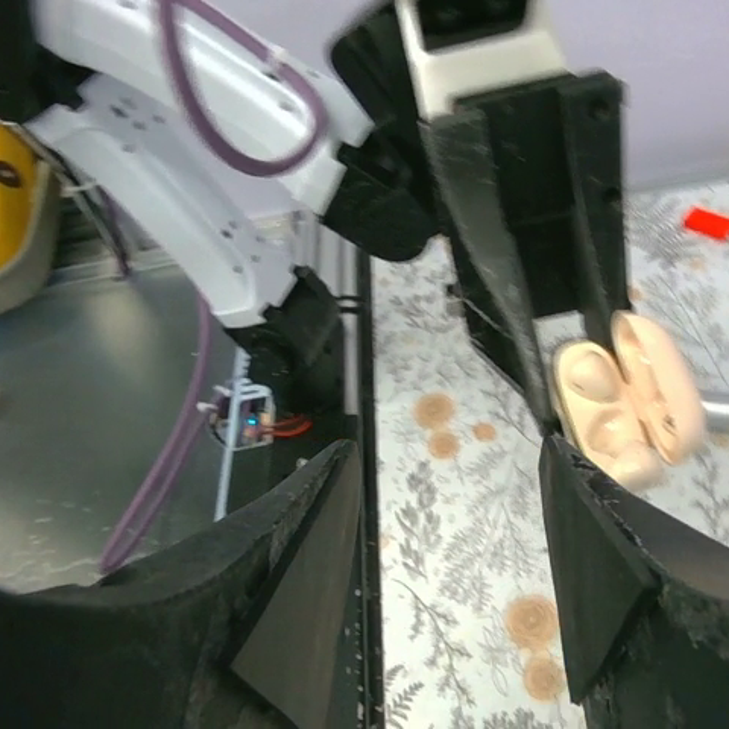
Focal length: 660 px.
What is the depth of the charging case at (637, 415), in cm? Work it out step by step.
True size ≈ 4.7 cm
Endpoints: (591, 342), (667, 463)
Size in pixels = √((667 - 591)² + (463 - 342)²) = 143 px
Distance = focal length × true size / size in pixels = 660 × 4.7 / 143 = 21.7 cm
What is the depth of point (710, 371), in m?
0.607
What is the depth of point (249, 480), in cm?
60.4
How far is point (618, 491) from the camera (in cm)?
11.0
